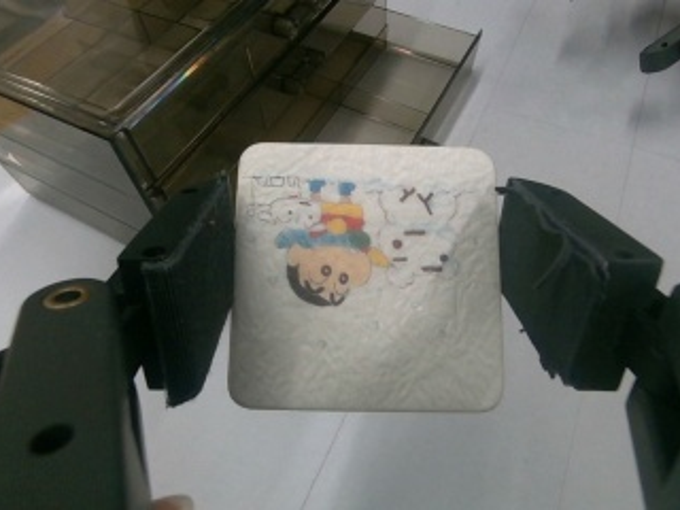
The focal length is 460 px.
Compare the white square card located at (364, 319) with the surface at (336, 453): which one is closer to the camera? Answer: The white square card located at (364, 319)
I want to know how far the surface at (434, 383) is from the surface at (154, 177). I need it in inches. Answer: 5.7 inches
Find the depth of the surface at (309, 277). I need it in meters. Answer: 0.087 meters
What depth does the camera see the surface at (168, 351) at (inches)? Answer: 2.9 inches
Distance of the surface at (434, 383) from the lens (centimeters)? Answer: 8.6 centimeters
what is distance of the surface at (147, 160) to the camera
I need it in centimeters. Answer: 17.7 centimeters
